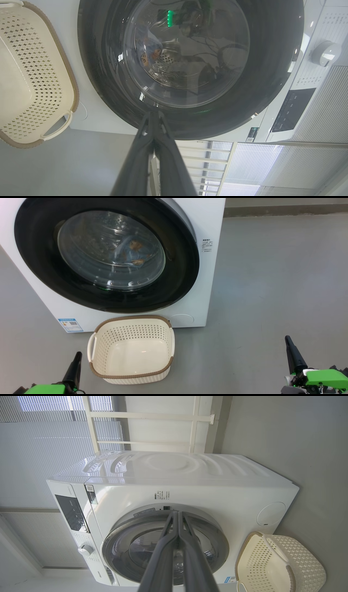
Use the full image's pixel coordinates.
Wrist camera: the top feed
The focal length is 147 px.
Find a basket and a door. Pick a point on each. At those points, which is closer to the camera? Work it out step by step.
Basket: pixel (12, 74), depth ~ 38.5 cm
Door: pixel (267, 74), depth ~ 30.4 cm
Compare the depths: 30.4 < 38.5
Closer: door
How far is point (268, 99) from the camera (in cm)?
32.2
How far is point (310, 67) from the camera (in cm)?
31.7
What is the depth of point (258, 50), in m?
0.297
